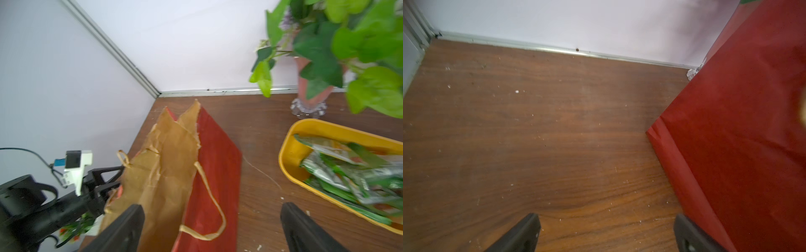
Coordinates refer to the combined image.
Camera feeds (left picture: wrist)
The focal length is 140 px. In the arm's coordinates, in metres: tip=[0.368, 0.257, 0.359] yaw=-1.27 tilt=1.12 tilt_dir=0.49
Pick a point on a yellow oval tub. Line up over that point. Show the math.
Yellow oval tub: pixel (283, 153)
Going straight down, the gripper lands at: (256, 228)
Offset right in the image ≈ 0.103 m
Offset up in the image ≈ 0.148 m
Image right, in the arm's axes = (cos(yaw), sin(yaw)) = (cos(-1.27), sin(-1.27)) = (0.296, -0.955)
Image up, in the arm's axes = (-sin(yaw), cos(yaw)) = (0.955, 0.296)
Move = offset right × image right + offset up × image up = 0.103 × (0.296, -0.955) + 0.148 × (0.955, 0.296) = (0.172, -0.055) m
Goal = tip + move = (0.368, 0.257) + (0.172, -0.055) = (0.540, 0.202) m
Distance to move = √(0.172² + (-0.055)²) = 0.181 m
Already lined up (within 0.02 m)? 0.181 ≥ 0.02, so no
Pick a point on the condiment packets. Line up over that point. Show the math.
Condiment packets: pixel (349, 175)
Going straight down, the gripper lands at: (256, 228)
Offset right in the image ≈ 0.203 m
Offset up in the image ≈ 0.080 m
Image right, in the arm's axes = (cos(yaw), sin(yaw)) = (cos(-1.27), sin(-1.27)) = (0.296, -0.955)
Image up, in the arm's axes = (-sin(yaw), cos(yaw)) = (0.955, 0.296)
Move = offset right × image right + offset up × image up = 0.203 × (0.296, -0.955) + 0.080 × (0.955, 0.296) = (0.136, -0.170) m
Goal = tip + move = (0.368, 0.257) + (0.136, -0.170) = (0.504, 0.087) m
Distance to move = √(0.136² + (-0.170)²) = 0.218 m
Already lined up (within 0.02 m)? 0.218 ≥ 0.02, so no
